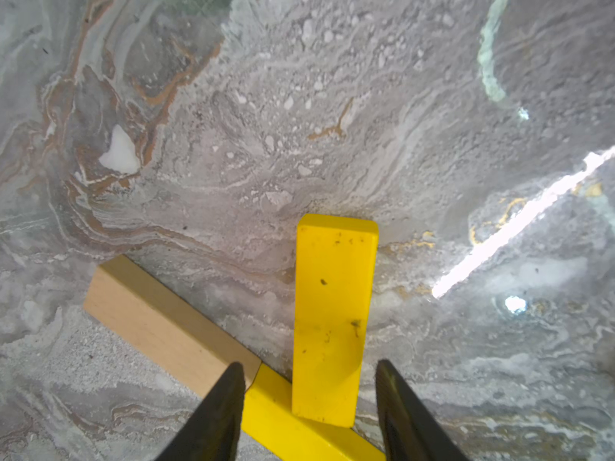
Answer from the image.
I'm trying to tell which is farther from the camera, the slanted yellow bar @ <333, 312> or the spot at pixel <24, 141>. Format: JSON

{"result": "spot at pixel <24, 141>"}

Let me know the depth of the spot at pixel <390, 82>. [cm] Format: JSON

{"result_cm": 8.8}

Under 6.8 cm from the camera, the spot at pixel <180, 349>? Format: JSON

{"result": false}

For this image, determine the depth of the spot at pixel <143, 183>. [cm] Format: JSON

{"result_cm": 12.0}

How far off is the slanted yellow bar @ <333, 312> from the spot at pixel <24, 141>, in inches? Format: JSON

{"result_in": 6.5}

